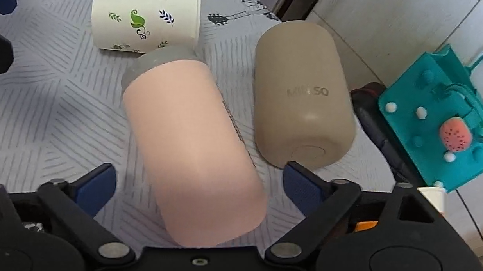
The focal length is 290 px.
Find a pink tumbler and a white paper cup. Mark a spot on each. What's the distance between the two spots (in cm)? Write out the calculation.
Pink tumbler: pixel (207, 185), depth ≈ 14.3 cm
White paper cup: pixel (142, 16), depth ≈ 20.3 cm
Difference in the image plane ≈ 11.4 cm
Depth difference = 20.3 - 14.3 = 6.0 cm
Total distance = √(difference in the image plane² + depth difference²) = √(11.4² + 6.0²) = 12.9 cm
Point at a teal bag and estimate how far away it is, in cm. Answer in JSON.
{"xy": [437, 83], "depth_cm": 43.9}
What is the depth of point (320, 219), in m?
0.069
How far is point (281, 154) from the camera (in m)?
0.201
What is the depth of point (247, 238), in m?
0.183
